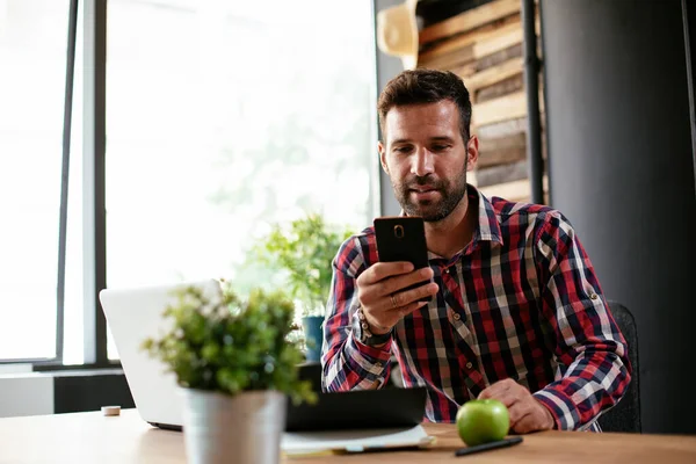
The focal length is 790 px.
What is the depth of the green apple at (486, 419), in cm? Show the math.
Edge pixels: (455, 422), (510, 422)
Physical size parallel to the image plane ≈ 8.4 cm
Apparent size = 510 − 455 = 55 px
Distance = focal length × physical size / apparent size = 790 × 8.4 / 55 = 120.7 cm
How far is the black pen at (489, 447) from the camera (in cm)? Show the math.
Edge pixels: (454, 455), (523, 438)
Physical size parallel to the image plane ≈ 10.7 cm
Apparent size = √((523 − 454)² + (455 − 438)²) = 71 px
Distance = focal length × physical size / apparent size = 790 × 10.7 / 71 = 119.1 cm
